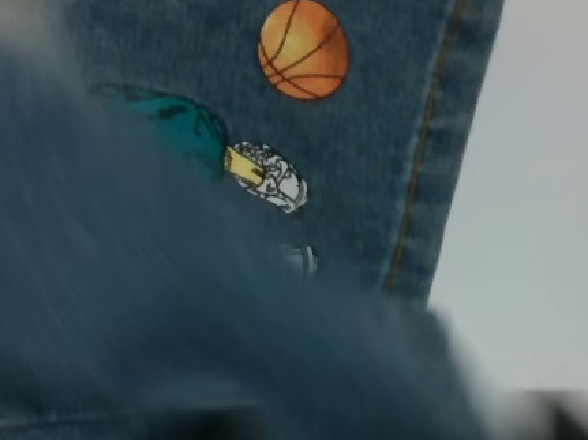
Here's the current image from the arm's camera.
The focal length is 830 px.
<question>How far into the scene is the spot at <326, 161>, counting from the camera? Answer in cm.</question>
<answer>about 23.6 centimetres</answer>
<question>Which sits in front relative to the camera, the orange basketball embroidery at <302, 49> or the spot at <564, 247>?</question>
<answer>the orange basketball embroidery at <302, 49></answer>
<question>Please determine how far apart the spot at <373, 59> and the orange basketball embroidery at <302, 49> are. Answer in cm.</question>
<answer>about 2.2 centimetres</answer>
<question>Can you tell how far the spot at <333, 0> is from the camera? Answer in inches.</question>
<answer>about 9.3 inches</answer>
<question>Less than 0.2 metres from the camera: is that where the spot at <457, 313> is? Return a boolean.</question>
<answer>false</answer>
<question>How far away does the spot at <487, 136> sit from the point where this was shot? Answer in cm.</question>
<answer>about 26.1 centimetres</answer>
